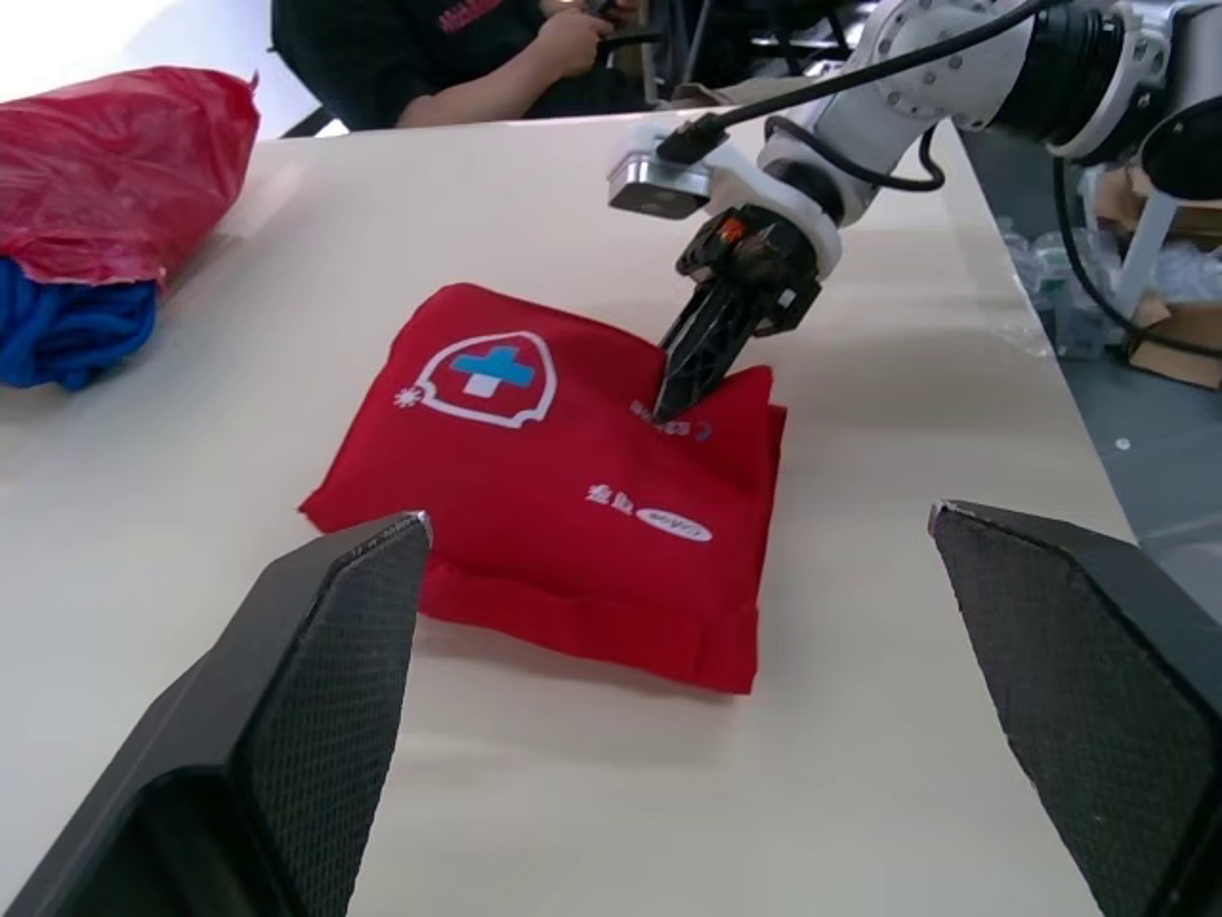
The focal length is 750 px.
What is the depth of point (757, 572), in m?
0.305
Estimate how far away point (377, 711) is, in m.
0.081
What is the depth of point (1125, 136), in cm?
33.0
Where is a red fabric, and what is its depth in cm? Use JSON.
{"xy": [541, 562], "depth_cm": 28.5}
